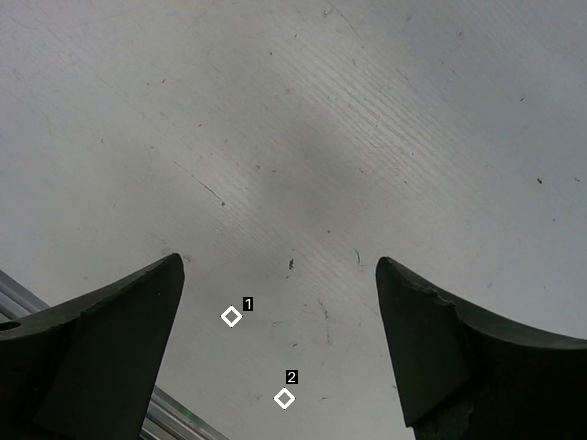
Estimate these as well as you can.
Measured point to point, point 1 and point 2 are 8.1 centimeters apart.
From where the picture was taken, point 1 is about 26.0 centimeters away.
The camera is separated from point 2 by 27.5 centimeters.
